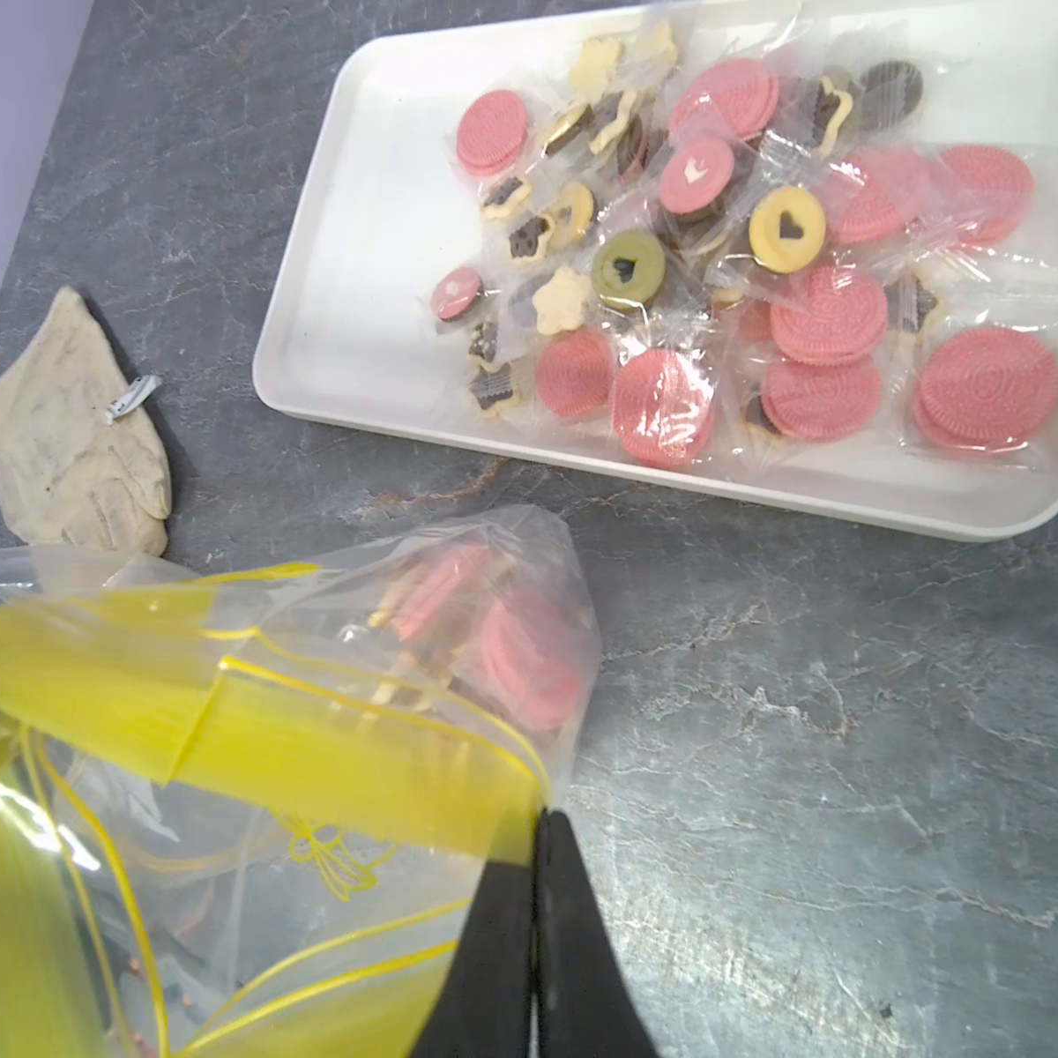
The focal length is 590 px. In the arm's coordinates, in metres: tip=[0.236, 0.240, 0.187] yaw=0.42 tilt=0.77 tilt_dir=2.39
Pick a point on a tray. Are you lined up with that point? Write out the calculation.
Tray: pixel (353, 302)
Spot straight below the gripper: (530, 852)
Offset right in the image ≈ -0.176 m
Offset up in the image ≈ 0.226 m
Image right, in the arm's axes = (cos(yaw), sin(yaw)) = (cos(0.42), sin(0.42)) = (0.913, 0.408)
Image up, in the arm's axes = (-sin(yaw), cos(yaw)) = (-0.408, 0.913)
Move = offset right × image right + offset up × image up = -0.176 × (0.913, 0.408) + 0.226 × (-0.408, 0.913) = (-0.253, 0.135) m
Target = tip + move = (0.236, 0.240) + (-0.253, 0.135) = (-0.017, 0.375) m
Length of the move = √((-0.253)² + 0.135²) = 0.287 m
Lined up (within 0.02 m)? 0.287 ≥ 0.02, so no
